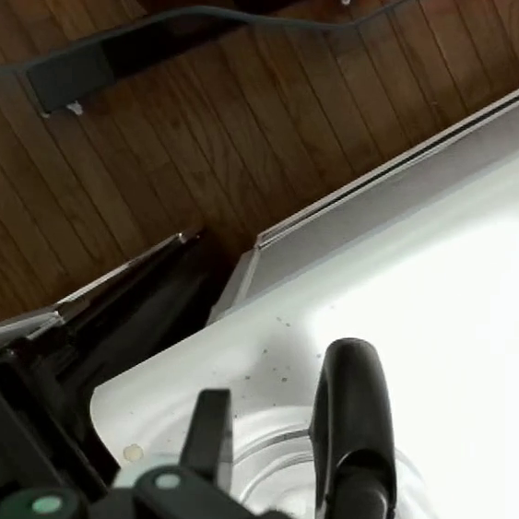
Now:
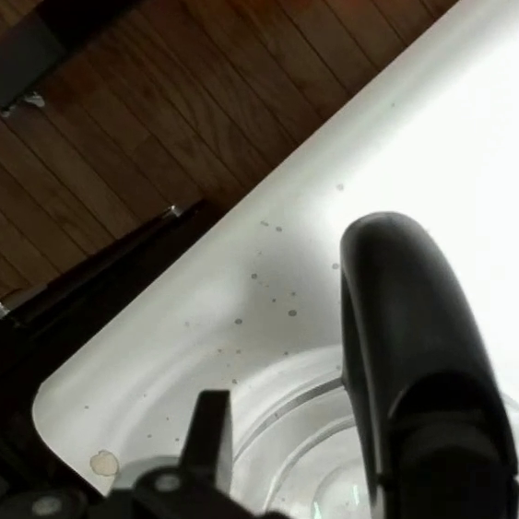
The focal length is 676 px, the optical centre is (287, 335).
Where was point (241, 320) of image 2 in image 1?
[250, 377]
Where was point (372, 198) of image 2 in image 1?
[351, 318]
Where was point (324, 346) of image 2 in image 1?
[300, 405]
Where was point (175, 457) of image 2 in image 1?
[176, 455]
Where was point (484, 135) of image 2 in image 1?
[429, 295]
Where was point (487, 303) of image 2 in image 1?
[411, 399]
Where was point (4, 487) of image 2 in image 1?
[58, 455]
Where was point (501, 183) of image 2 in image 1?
[434, 326]
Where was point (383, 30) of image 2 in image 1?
[391, 119]
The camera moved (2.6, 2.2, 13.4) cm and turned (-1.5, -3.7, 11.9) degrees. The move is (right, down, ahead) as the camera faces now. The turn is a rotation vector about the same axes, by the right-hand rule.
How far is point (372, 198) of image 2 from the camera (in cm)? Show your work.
Same point in image 1: (351, 318)
Lens distortion: small
With the camera's turn undone = (351, 318) rotated by (1.5, 3.7, -11.9) degrees = (388, 283)
Parallax in y = 283 − 198 = 85 px
Pixels from centre = 283 − 335 = -52 px
Depth = (focal length × move down − pixels from centre × move ahead) / parallax = (676 × 2.2 − (-52) × 13.4) / 85 = (1487.2 − (-696.8)) / 85 = 2184 / 85 = 25.7 cm
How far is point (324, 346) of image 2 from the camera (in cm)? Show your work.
Same point in image 1: (300, 405)
Lens distortion: small
With the camera's turn undone = (300, 405) rotated by (1.5, 3.7, -11.9) degrees = (356, 379)
Parallax in y = 379 − 346 = 33 px
Pixels from centre = 379 − 335 = 44 px
Depth = (focal length × move down − pixels from centre × move ahead) / parallax = (676 × 2.2 − 44 × 13.4) / 33 = (1487.2 − 589.6) / 33 = 897.6 / 33 = 27.2 cm
